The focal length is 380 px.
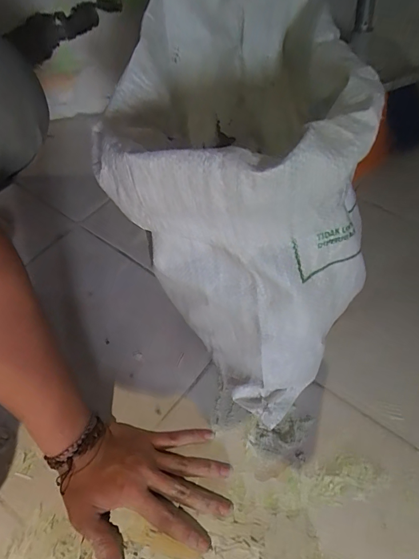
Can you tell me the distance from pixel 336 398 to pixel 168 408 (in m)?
0.194

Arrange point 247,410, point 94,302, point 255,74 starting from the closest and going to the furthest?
1. point 255,74
2. point 247,410
3. point 94,302

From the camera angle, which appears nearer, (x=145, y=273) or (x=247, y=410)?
(x=247, y=410)

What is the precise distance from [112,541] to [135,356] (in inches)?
7.84

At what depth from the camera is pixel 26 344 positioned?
0.291 m

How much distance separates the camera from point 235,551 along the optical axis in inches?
13.00

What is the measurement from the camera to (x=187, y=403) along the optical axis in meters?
0.432

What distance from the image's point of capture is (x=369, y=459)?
38.8 cm

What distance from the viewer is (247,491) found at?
0.371 m

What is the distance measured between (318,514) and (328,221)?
0.928ft

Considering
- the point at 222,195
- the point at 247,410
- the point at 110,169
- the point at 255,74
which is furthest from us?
the point at 247,410

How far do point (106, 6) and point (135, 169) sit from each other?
0.626 m

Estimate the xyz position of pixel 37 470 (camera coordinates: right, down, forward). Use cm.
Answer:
(-18.2, 20.2, 39.4)

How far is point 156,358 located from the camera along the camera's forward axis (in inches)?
18.39

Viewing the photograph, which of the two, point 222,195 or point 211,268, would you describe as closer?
point 222,195

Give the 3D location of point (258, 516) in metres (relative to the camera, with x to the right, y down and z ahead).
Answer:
(0.048, 0.229, 0.354)

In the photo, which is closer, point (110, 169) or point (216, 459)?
point (110, 169)

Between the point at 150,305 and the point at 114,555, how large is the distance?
0.936 feet

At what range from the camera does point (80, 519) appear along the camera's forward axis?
13.04 inches

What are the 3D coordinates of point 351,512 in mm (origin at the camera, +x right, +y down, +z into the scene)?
(140, 229, 359)

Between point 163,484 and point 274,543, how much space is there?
11.5 cm

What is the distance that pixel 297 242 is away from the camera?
289mm

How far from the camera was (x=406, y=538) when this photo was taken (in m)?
0.347
